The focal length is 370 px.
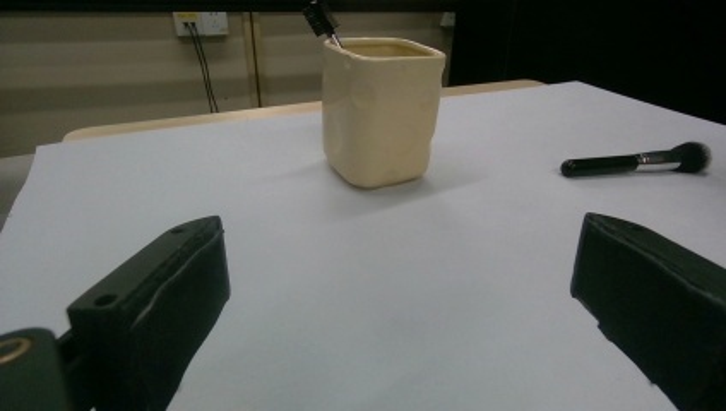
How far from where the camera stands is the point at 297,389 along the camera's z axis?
0.557ft

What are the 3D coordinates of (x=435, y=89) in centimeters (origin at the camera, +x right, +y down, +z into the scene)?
(5.6, -9.1, 29.1)

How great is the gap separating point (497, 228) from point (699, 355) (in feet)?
0.745

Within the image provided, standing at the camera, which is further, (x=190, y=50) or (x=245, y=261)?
(x=190, y=50)

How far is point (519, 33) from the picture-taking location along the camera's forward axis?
140.2 cm

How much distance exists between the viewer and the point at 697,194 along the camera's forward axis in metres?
0.347

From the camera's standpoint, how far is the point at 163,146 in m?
0.370

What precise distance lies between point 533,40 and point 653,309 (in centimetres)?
153.3

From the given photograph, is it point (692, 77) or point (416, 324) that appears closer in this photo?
point (416, 324)

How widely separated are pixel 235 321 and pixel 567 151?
1.269 ft

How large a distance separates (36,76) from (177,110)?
38.4 centimetres

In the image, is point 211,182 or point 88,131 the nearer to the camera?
point 211,182

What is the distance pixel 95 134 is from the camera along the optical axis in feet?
1.426

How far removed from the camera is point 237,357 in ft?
0.599

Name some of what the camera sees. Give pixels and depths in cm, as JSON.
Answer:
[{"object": "black makeup brush", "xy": [636, 160], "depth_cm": 36.8}, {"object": "cream square cup", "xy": [382, 110], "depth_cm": 27.7}, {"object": "dark-handled brush", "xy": [319, 19], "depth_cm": 29.7}]

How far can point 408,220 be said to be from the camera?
0.287m

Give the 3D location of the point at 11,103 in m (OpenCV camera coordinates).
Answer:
(-1.041, -0.301, 1.090)

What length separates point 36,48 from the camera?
106.3 centimetres
